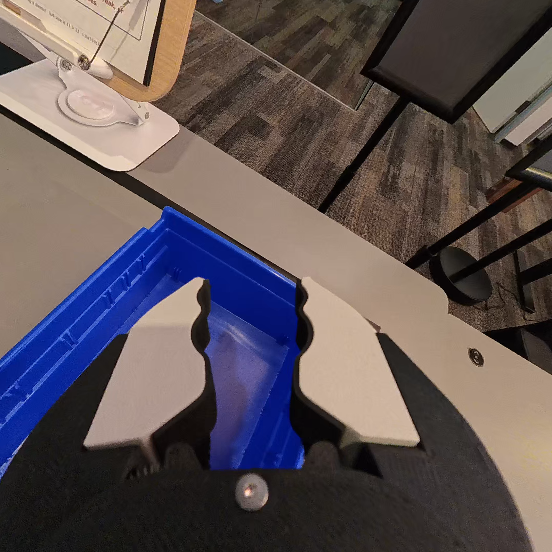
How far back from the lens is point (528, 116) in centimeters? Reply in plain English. The camera sees point (528, 116) at a depth of 313.3 cm.
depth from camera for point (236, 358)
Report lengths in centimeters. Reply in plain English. Along the camera's viewing axis, point (236, 358) is 32.3 cm out.
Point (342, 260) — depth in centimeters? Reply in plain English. In camera coordinates, point (342, 260) has a depth of 48.0 cm.
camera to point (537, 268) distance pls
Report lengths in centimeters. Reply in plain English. The scene depth at point (537, 268) is 197.5 cm.
